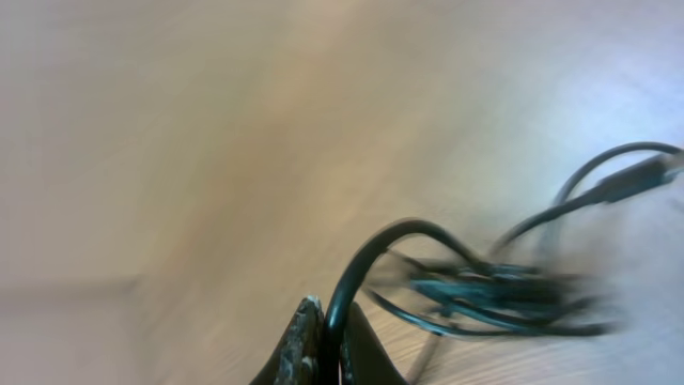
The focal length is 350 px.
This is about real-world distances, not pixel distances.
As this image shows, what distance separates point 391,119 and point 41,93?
1.346ft

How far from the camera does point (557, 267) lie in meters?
0.215

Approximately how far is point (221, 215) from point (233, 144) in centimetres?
9.7

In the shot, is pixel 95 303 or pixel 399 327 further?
pixel 95 303

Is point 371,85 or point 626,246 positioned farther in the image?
point 371,85

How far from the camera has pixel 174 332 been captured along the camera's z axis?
1.922 ft

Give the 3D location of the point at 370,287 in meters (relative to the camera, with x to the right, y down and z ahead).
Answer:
(0.028, 0.086, 0.310)

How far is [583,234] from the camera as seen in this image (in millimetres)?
205

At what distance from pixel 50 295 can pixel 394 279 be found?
742 millimetres

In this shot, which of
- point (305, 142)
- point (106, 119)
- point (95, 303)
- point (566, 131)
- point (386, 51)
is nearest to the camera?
point (566, 131)

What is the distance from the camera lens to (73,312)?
30.05 inches

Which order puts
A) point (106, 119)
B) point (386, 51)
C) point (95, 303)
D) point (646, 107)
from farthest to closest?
point (95, 303) → point (106, 119) → point (386, 51) → point (646, 107)

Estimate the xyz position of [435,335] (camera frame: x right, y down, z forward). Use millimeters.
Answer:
(76, 114, 273)

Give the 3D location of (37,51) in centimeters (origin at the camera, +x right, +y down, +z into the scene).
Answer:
(-32.2, -14.9, 36.8)

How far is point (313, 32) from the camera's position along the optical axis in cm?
32.3

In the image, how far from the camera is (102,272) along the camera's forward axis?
2.357 ft

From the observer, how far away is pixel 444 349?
0.885 ft

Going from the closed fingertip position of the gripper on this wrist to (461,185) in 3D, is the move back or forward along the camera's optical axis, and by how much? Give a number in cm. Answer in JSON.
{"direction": "forward", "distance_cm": 15.4}

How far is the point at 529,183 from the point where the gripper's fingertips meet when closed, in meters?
0.179

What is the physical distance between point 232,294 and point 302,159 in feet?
0.744

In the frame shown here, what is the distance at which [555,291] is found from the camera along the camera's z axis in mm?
217

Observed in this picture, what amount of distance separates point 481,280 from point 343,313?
19.4 centimetres

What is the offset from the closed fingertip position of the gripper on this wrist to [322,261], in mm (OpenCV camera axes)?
(-16, 35, 250)

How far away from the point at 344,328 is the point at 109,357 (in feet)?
3.213

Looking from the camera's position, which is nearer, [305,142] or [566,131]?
[566,131]

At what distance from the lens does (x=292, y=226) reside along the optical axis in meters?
0.368

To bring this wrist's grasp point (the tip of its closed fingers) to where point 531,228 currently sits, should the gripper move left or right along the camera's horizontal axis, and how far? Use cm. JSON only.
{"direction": "right", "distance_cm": 12.4}
